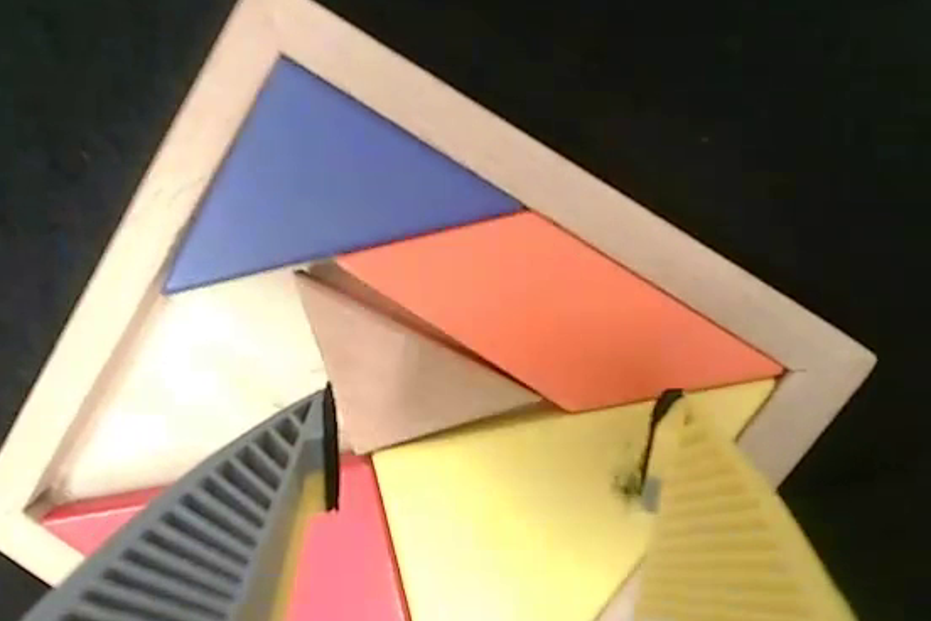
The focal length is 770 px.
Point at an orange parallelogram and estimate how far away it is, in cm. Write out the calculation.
Position in the image: (560, 309)
Endpoints: (521, 384), (596, 250)
Span in pixels = √((596 − 521)² + (384 − 250)²) = 154 px
Physical span ≈ 2.7 cm
Distance from the camera = focal length × physical span / span in pixels = 770 × 2.7 / 154 = 13.5 cm
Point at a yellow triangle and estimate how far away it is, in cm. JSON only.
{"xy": [510, 562], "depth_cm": 14.4}
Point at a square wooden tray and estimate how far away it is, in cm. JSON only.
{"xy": [408, 90], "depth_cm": 13.1}
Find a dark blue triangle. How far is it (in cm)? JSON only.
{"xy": [326, 181], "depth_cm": 13.9}
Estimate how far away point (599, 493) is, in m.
0.140
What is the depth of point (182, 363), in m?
0.151
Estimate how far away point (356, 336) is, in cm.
14.3
